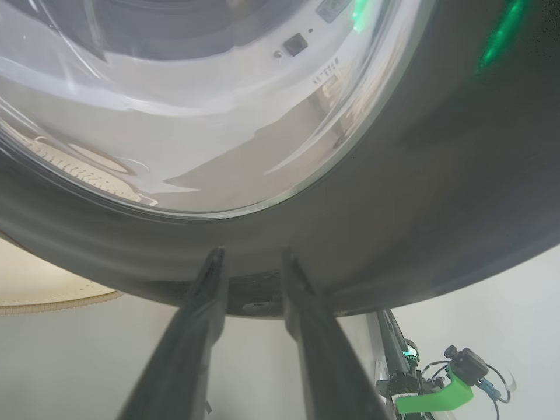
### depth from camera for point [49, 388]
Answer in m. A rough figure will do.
0.37 m

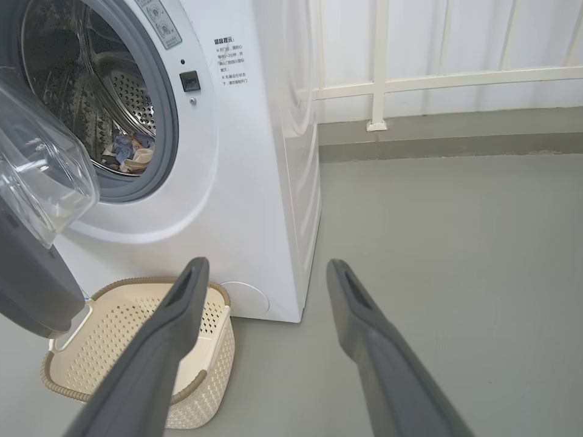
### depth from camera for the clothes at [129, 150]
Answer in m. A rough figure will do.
0.55 m

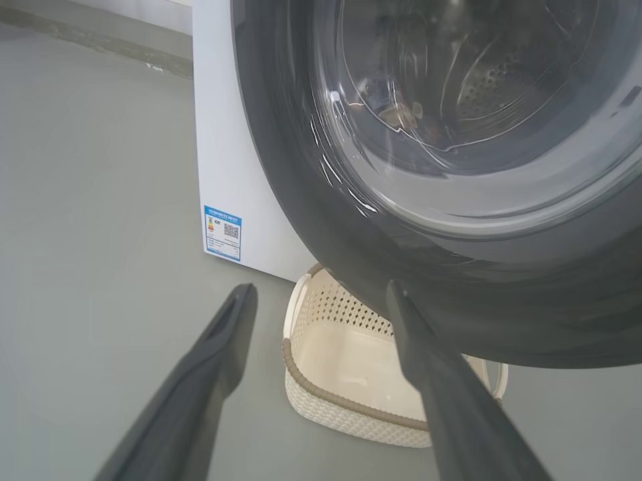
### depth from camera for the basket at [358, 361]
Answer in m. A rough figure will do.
0.53 m

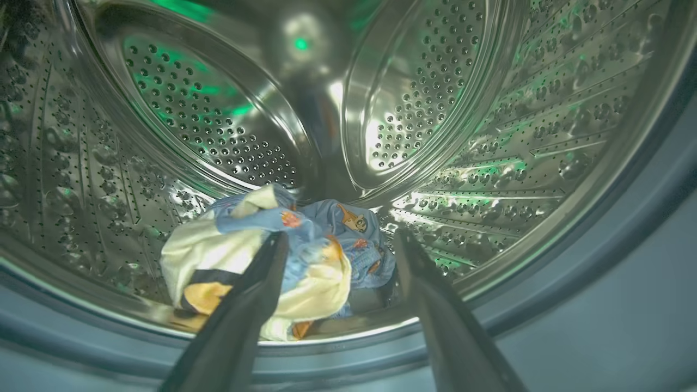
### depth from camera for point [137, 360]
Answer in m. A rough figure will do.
0.14 m

